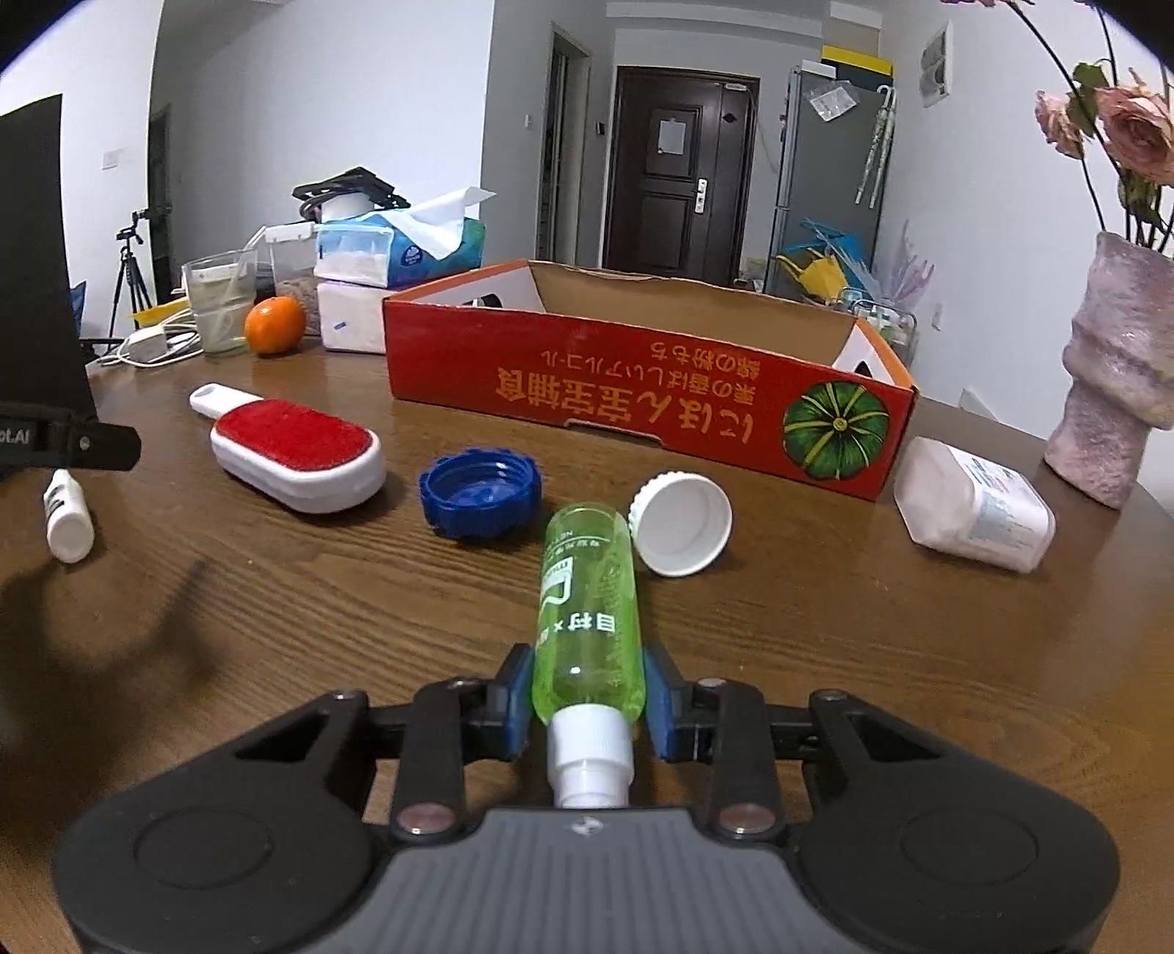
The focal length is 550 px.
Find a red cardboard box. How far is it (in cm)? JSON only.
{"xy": [743, 379], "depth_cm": 27.2}
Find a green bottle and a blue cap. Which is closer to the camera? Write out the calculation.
Green bottle: pixel (588, 664), depth ≈ 12.3 cm
Blue cap: pixel (478, 492), depth ≈ 23.1 cm
Comparison: 12.3 < 23.1
Closer: green bottle
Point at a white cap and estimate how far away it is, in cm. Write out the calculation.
Position in the image: (679, 518)
Edge pixels: (654, 478), (707, 565)
Size in the image = √((707 − 654)² + (565 − 478)²) = 102 px
Real size ≈ 4.2 cm
Depth = focal length × real size ÷ size in the image = 550 × 4.2 ÷ 102 = 22.6 cm
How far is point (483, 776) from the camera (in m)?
0.138
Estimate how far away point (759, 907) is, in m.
0.042
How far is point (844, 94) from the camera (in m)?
1.861
